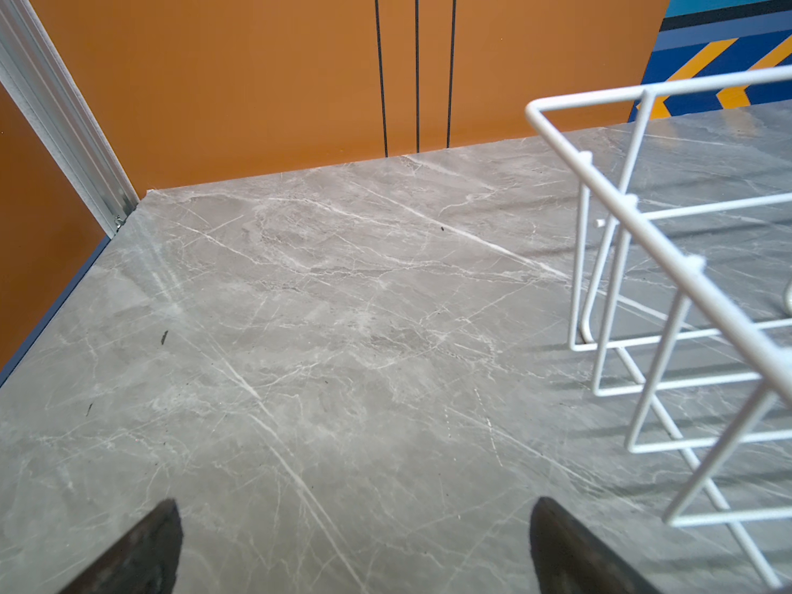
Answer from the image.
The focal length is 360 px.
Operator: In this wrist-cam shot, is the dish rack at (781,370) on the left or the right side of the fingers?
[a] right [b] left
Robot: a
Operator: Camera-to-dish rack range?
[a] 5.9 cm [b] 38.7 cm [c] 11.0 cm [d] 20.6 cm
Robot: a
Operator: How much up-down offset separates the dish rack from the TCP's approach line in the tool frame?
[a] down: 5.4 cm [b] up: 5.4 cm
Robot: b
